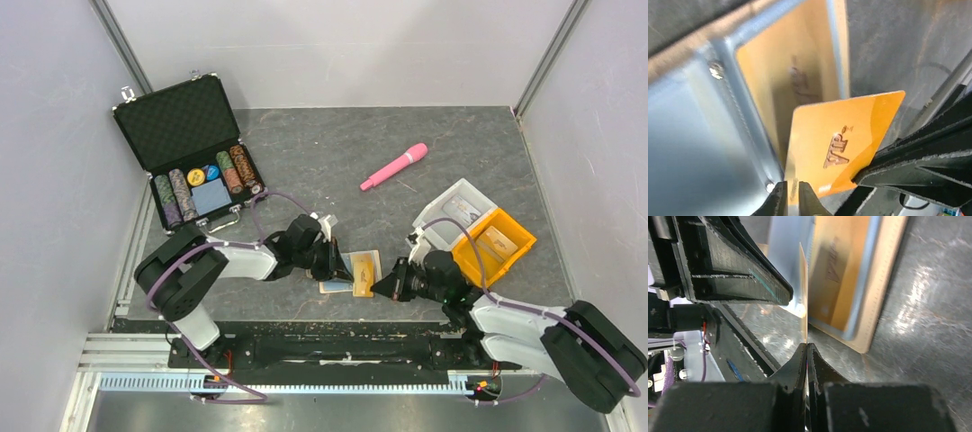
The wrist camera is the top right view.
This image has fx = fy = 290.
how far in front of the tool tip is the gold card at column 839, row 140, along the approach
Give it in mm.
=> 17
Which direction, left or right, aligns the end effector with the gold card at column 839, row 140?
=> right
